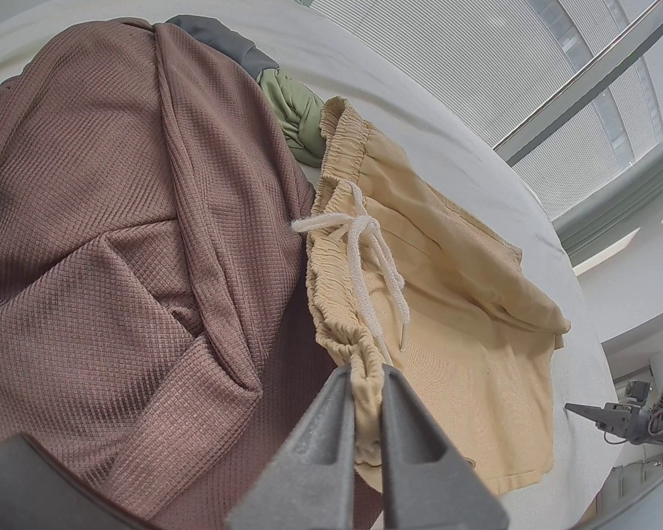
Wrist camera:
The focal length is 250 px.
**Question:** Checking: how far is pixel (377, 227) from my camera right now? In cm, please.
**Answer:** Approx. 16.1 cm

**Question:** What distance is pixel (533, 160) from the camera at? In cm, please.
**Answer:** Approx. 108.8 cm

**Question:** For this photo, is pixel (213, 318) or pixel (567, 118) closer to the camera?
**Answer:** Pixel (213, 318)

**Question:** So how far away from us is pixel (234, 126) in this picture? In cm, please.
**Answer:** Approx. 18.0 cm

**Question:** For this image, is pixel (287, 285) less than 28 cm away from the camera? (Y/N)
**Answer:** Y

